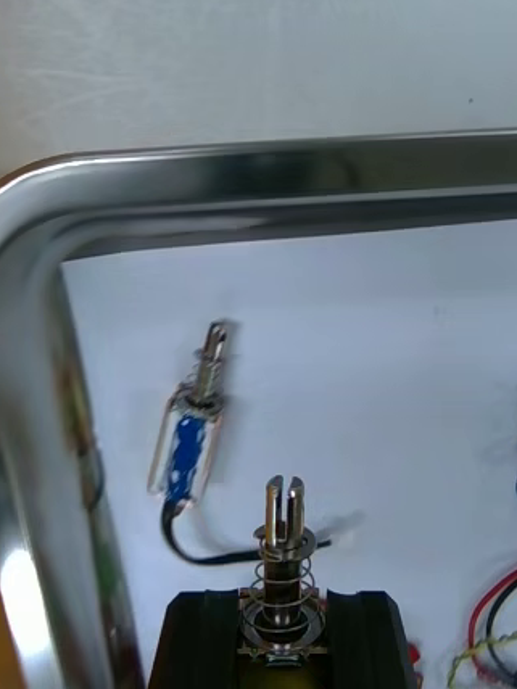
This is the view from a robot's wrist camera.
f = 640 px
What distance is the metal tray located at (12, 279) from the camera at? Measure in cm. 15
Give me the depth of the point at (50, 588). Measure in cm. 18
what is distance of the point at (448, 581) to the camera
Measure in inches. 8
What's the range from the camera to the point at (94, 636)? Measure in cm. 20
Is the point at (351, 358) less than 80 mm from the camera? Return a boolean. false
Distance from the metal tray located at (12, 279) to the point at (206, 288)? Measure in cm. 5
